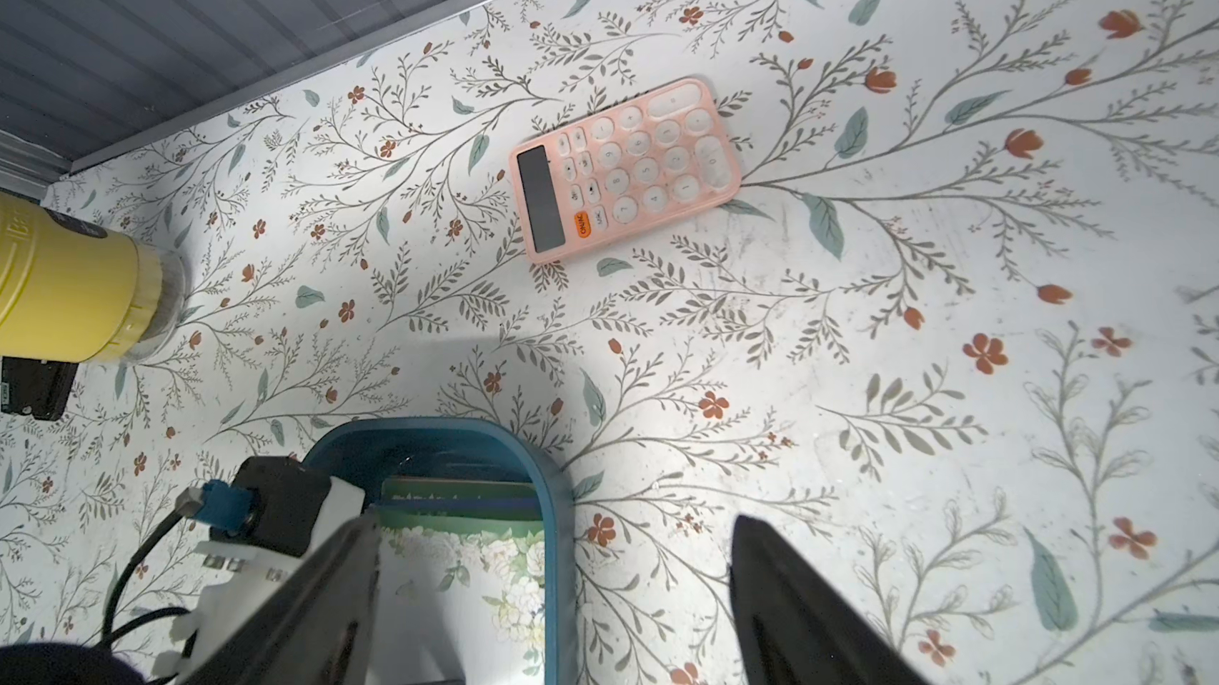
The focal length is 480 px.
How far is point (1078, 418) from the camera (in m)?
0.21
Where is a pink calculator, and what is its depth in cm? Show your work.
Location: (624, 167)
Edge pixels: (517, 208), (727, 132)
Size in pixels = sqrt((727 - 517)**2 + (208 - 132)**2) = 223 px
Actual size ~ 14.2 cm
Distance from the camera = focal length * actual size / size in pixels = 480 * 14.2 / 223 = 30.6 cm
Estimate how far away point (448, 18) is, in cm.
43.5
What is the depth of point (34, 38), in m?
0.47
